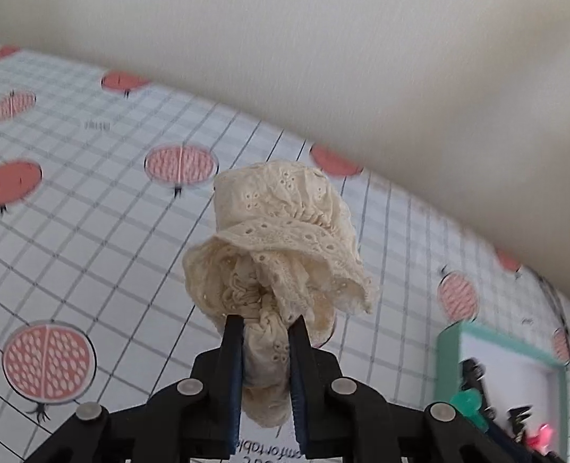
What distance separates the spot at (x=222, y=149) from the camera?
333 millimeters.
nearer the camera? the spot at (x=444, y=417) or the spot at (x=176, y=301)
The spot at (x=444, y=417).
I'd like the distance from the camera to the spot at (x=137, y=237).
242 millimeters.
Tell me how far it is between the spot at (x=137, y=237) and the spot at (x=190, y=73).
288 millimeters.
Give me the depth of the spot at (x=190, y=73).
414 millimeters.
